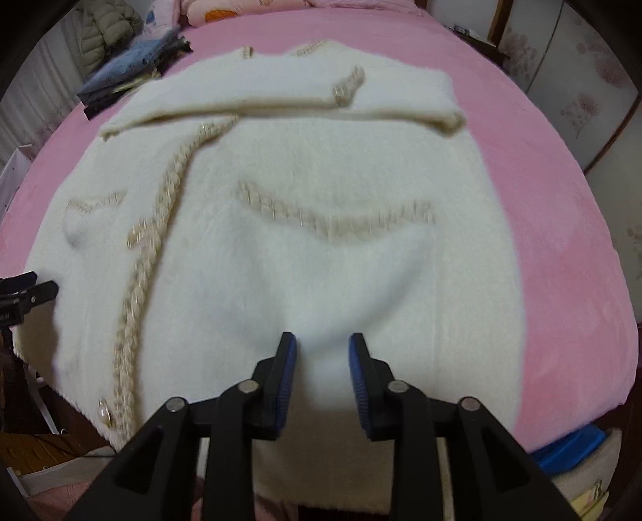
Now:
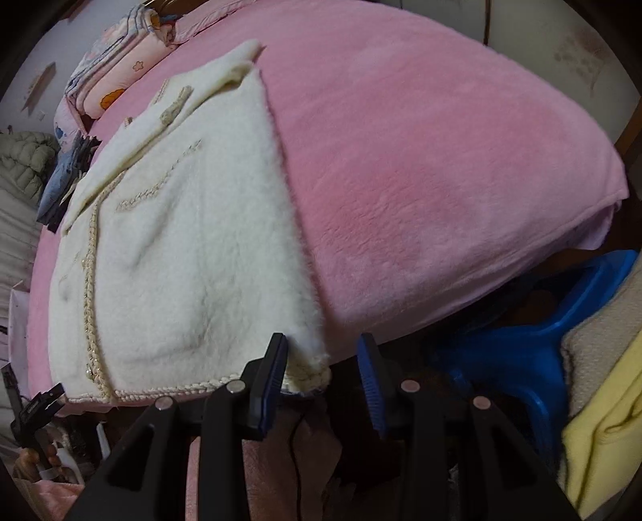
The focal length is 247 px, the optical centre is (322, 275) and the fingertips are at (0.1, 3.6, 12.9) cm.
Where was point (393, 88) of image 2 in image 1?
[580, 285]
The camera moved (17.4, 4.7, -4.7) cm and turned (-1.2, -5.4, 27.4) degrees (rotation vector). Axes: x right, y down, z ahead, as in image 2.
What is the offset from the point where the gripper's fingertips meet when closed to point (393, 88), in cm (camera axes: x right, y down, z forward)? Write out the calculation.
Same point in image 1: (580, 285)
Lens distortion: too large to triangulate
Depth by eye: about 15.7 cm
Right of the camera: about 6.0 cm
Down from the camera: about -15.7 cm
From the fingertips = (right, down, depth) - fingertips = (6.0, -15.7, 15.7) - (0.1, 3.6, 12.9) = (5.9, -19.3, 2.8) cm
Is that point where the fingertips would close? no
